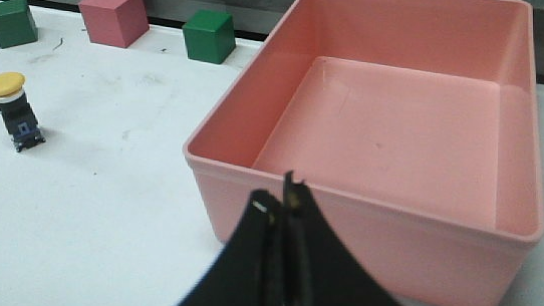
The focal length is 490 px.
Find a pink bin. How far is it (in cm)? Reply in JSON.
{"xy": [375, 238], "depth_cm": 33.4}
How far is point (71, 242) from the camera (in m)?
0.428
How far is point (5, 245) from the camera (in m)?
0.430
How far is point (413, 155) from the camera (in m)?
0.484
